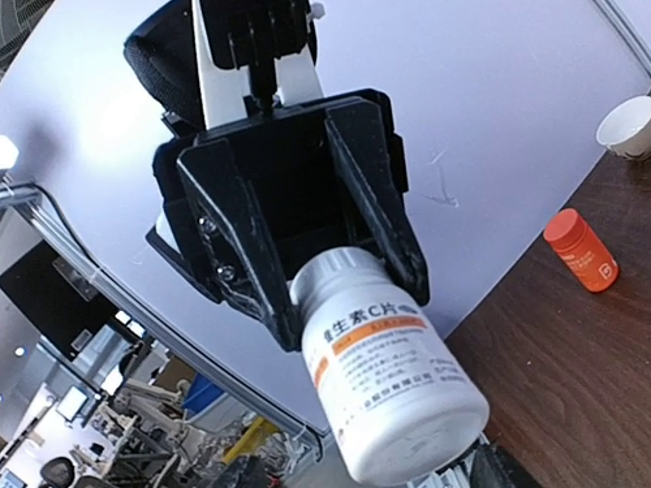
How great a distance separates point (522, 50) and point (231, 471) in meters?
0.81

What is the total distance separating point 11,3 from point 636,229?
256.4cm

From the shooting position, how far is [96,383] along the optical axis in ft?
12.33

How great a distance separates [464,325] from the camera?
699 mm

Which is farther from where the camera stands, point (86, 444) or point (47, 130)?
point (86, 444)

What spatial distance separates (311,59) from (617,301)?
47.2 cm

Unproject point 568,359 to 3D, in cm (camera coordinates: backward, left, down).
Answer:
(-46.1, -28.8, 14.1)

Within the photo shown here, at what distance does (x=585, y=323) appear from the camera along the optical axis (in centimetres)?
47.4

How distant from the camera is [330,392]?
0.302 feet

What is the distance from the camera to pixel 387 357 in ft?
0.29

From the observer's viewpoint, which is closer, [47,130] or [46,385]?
[47,130]

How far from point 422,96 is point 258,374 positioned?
56.5cm

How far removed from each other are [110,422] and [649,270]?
4.21m

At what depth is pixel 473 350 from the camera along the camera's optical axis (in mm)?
636

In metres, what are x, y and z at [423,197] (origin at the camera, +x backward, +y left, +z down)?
(-0.729, -0.165, -0.079)

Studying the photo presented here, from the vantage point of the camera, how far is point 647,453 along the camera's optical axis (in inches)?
11.47

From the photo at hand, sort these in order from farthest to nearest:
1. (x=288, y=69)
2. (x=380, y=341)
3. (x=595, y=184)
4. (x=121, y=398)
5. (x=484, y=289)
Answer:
(x=121, y=398), (x=484, y=289), (x=595, y=184), (x=288, y=69), (x=380, y=341)

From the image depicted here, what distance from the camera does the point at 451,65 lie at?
68.4 cm

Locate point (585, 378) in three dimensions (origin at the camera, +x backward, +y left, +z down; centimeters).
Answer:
(-41.8, -28.7, 15.2)

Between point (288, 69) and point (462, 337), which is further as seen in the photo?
point (462, 337)

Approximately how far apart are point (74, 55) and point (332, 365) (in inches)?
31.15

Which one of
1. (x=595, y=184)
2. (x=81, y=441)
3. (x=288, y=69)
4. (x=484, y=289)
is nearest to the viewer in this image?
(x=288, y=69)

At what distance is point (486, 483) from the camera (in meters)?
0.08
